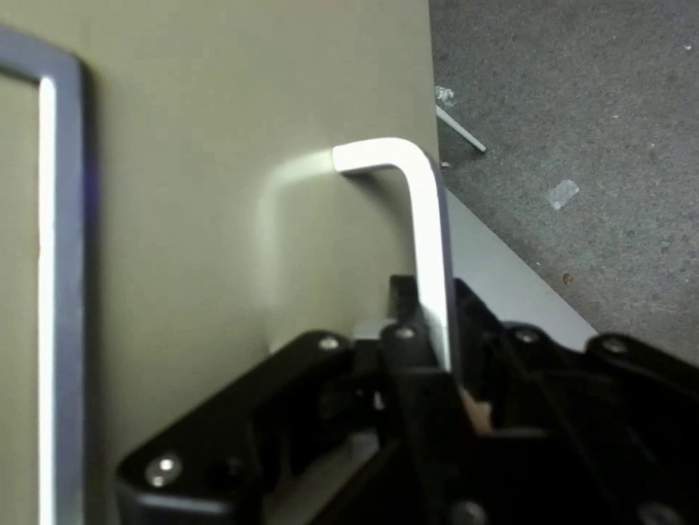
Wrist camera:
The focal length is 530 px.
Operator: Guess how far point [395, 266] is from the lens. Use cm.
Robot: 19.0
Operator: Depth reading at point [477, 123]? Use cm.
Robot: 131.9
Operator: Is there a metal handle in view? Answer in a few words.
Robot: Yes, there is.
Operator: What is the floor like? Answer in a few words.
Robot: Grey, with bits of litter
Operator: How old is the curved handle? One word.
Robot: Unknown
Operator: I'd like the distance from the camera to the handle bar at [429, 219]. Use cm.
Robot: 15.4
